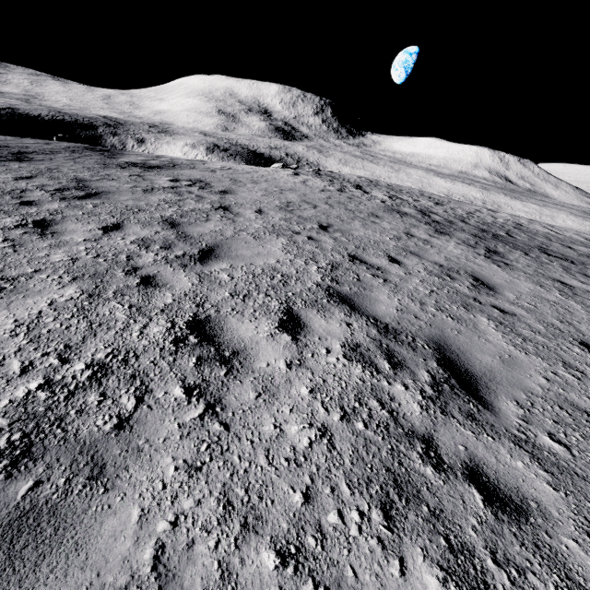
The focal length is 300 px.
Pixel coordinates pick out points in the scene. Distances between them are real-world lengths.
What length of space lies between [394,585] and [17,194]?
338 inches

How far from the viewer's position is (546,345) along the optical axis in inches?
171

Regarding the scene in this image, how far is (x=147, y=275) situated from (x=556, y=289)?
889 cm

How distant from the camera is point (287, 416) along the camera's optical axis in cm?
235

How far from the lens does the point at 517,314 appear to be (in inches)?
206

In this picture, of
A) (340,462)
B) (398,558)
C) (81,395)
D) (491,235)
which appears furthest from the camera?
(491,235)

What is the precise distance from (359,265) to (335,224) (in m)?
3.27

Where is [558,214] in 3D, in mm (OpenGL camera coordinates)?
(71096, 21790, -79688)

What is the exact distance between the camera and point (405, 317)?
4.26 metres

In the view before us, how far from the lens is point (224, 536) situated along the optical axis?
1.58 metres

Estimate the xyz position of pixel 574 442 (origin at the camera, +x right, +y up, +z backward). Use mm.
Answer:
(2525, -1327, -2662)

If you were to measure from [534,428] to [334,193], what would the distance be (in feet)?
45.2

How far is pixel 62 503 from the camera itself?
159cm

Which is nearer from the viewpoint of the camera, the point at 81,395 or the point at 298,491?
the point at 298,491

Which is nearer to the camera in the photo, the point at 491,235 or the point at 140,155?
the point at 491,235

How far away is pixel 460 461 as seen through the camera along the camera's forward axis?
2.24 metres

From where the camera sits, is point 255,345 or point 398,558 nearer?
point 398,558

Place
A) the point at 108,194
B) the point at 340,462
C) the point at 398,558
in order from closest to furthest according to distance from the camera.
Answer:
1. the point at 398,558
2. the point at 340,462
3. the point at 108,194

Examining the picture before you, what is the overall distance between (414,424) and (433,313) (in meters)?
2.51

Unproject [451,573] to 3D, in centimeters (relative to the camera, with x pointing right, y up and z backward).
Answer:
(85, -151, -160)

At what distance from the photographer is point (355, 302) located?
4.38m

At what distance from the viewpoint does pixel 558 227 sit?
67.5 ft

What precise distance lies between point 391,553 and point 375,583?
18cm
